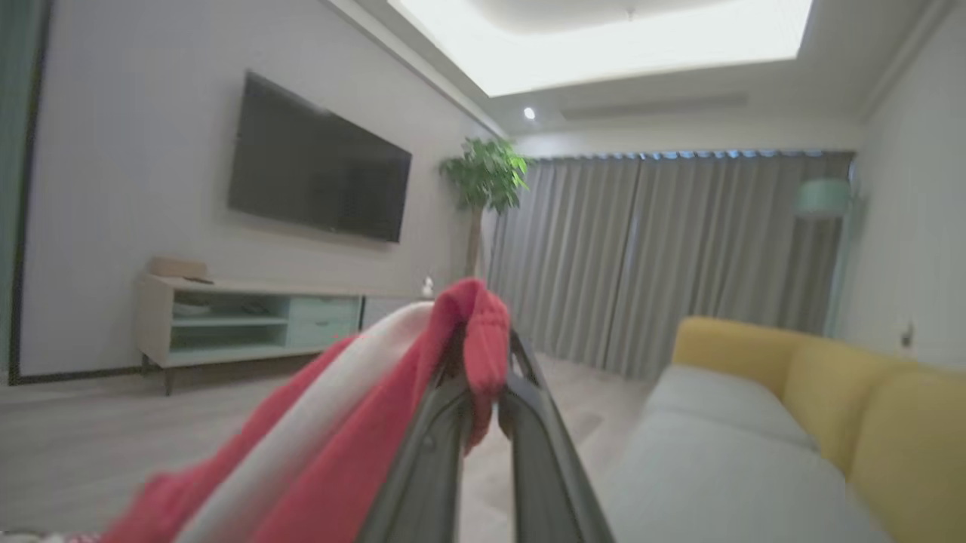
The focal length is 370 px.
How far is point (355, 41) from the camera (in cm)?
239.7
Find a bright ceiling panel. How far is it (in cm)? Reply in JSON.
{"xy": [604, 36], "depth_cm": 223.9}
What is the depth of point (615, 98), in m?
3.044
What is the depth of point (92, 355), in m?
1.599
